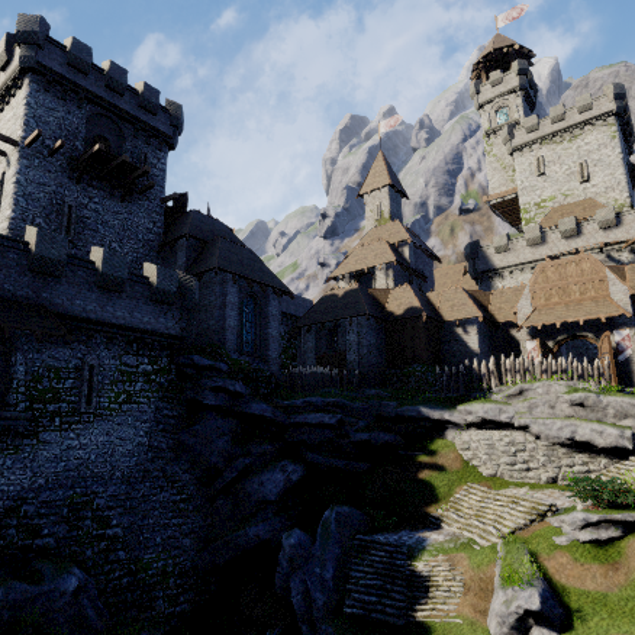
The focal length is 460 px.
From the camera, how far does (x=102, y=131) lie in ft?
96.2

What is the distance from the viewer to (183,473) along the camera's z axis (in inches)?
903

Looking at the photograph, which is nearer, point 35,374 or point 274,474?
point 35,374

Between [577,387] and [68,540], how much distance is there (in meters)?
25.2

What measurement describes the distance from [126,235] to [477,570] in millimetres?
26353

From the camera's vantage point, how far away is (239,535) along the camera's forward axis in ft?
73.5

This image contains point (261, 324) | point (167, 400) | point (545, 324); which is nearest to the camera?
point (167, 400)

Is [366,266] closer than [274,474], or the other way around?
[274,474]

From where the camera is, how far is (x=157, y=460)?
22183mm

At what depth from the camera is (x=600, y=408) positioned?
955 inches

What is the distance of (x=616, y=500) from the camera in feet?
59.7

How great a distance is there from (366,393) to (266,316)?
836 centimetres

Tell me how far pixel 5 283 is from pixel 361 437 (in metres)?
19.3

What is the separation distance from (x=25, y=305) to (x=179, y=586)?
14.7 metres

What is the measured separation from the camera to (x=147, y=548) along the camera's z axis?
2050 centimetres

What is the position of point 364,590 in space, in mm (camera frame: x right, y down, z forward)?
(1767, 10778, 18259)

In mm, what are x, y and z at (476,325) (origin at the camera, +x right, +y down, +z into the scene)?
(11691, 677, 36468)

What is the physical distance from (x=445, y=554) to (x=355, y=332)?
18.0 metres

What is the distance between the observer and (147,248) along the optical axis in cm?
3049

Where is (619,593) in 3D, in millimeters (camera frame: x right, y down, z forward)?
(9584, 8906, 15834)

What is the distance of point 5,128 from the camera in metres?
26.9

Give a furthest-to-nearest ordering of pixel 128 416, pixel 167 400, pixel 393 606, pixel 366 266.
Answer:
1. pixel 366 266
2. pixel 167 400
3. pixel 128 416
4. pixel 393 606
